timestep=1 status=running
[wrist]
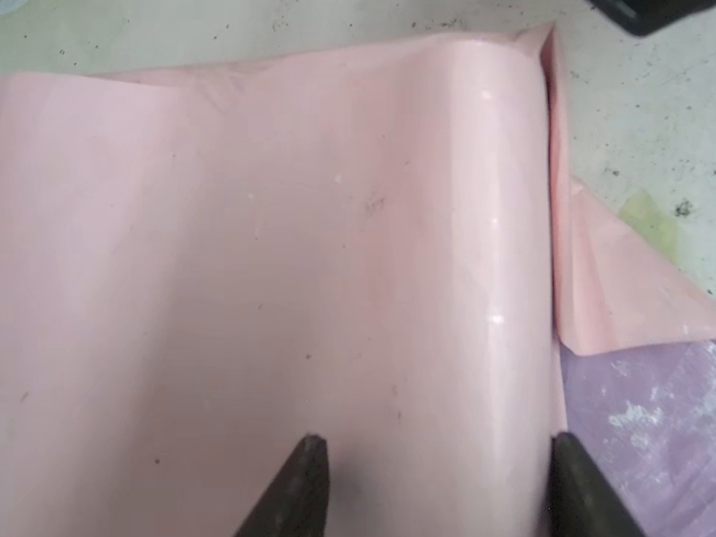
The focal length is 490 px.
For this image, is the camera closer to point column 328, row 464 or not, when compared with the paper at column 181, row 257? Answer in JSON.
{"estimate": true}
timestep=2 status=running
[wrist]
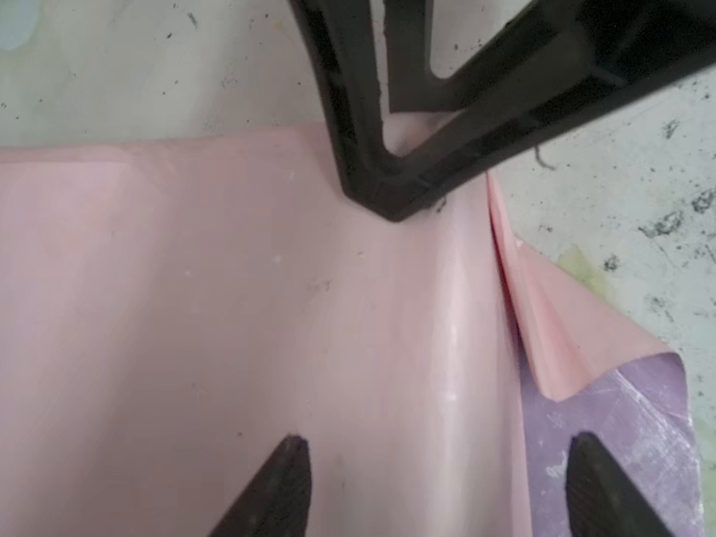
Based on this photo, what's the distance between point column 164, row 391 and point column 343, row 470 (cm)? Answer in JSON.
{"estimate_cm": 4.6}
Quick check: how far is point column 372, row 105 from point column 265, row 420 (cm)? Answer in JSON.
{"estimate_cm": 6.7}
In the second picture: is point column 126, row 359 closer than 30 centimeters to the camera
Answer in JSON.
{"estimate": true}
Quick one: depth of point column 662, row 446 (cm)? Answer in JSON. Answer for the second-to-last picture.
{"estimate_cm": 14.0}
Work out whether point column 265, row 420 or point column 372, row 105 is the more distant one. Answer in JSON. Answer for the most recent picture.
{"estimate": "point column 265, row 420"}
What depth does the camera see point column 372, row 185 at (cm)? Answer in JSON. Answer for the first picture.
{"estimate_cm": 10.1}
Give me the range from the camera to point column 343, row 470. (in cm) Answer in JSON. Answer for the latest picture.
{"estimate_cm": 10.7}
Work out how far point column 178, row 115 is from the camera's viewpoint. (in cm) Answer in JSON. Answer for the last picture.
{"estimate_cm": 24.3}
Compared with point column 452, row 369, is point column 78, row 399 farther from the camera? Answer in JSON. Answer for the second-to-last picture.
{"estimate": true}
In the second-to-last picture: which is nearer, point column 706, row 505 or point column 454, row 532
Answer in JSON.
{"estimate": "point column 454, row 532"}
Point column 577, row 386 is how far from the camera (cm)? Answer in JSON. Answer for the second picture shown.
{"estimate_cm": 15.2}
